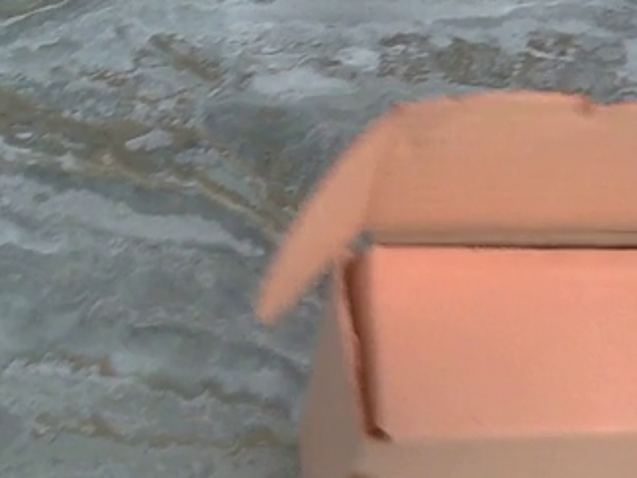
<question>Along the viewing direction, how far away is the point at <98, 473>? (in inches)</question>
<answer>8.6 inches.</answer>
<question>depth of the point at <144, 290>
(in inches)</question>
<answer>9.9 inches.</answer>
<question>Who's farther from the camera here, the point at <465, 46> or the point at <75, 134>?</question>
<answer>The point at <465, 46>.</answer>
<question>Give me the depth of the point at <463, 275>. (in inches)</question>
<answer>5.8 inches.</answer>
